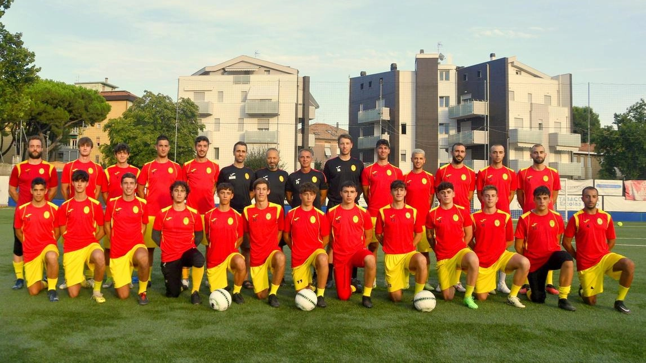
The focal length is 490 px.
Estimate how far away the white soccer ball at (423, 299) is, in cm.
499.2
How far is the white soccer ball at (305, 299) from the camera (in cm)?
500.4
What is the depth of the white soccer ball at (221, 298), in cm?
497.3
